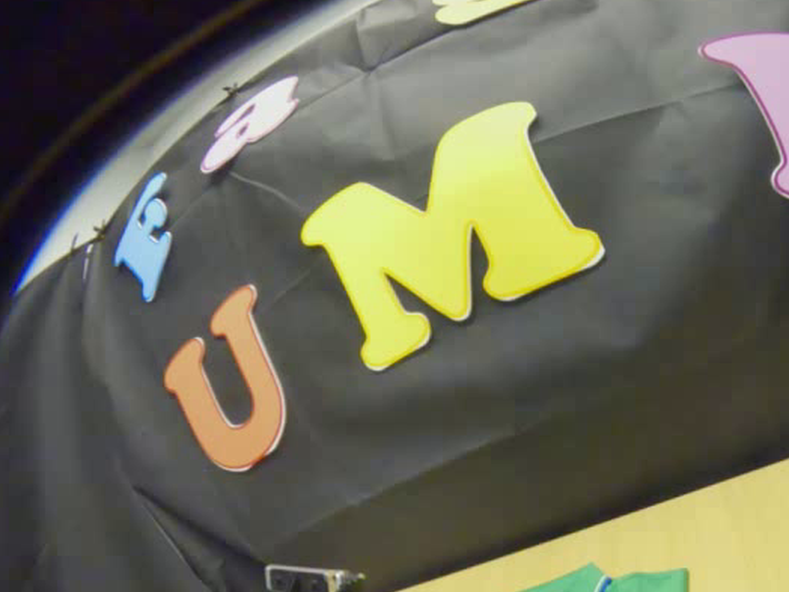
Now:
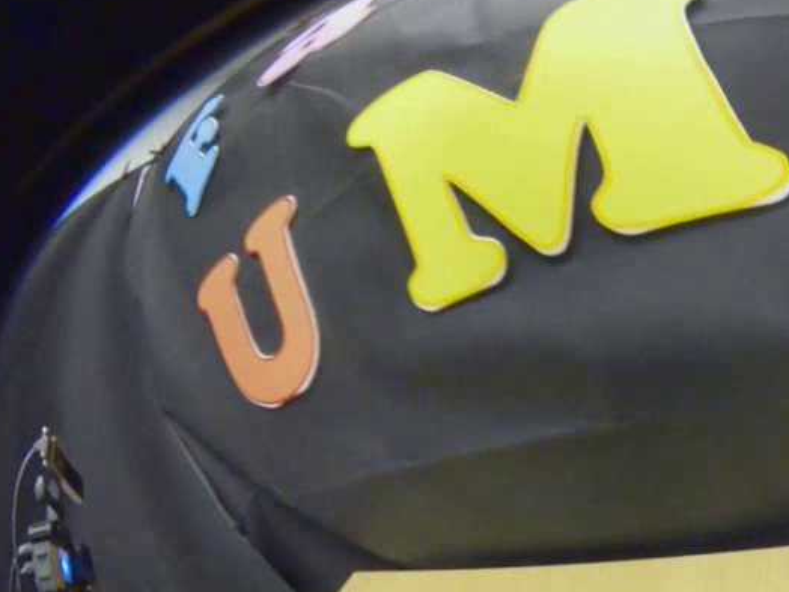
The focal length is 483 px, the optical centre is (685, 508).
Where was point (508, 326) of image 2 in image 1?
[435, 373]
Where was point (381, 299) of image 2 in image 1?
[339, 366]
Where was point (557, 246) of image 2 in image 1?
[464, 314]
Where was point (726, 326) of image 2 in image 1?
[577, 351]
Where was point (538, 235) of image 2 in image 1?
[450, 308]
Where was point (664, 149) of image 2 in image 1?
[523, 240]
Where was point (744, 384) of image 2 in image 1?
[596, 388]
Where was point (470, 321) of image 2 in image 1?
[407, 374]
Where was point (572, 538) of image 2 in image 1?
[500, 531]
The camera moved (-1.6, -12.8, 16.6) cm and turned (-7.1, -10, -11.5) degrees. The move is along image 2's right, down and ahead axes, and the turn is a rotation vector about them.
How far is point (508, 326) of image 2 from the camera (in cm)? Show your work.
Same point in image 1: (435, 373)
Lens distortion: too large to triangulate
Depth by eye ≈ 37.1 cm
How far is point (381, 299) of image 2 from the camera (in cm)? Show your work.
Same point in image 1: (339, 366)
Lens distortion: too large to triangulate
Depth by eye ≈ 36.8 cm
